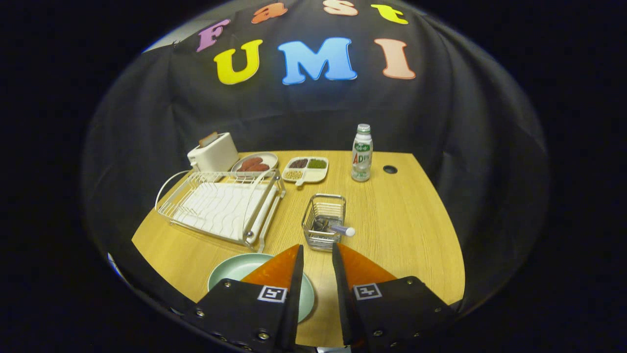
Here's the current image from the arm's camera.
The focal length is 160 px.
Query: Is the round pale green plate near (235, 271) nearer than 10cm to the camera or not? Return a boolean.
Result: false
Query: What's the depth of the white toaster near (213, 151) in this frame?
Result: roughly 50.6cm
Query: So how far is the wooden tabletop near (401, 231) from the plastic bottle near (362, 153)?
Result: roughly 25.7cm
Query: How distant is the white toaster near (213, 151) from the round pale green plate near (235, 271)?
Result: roughly 48.6cm
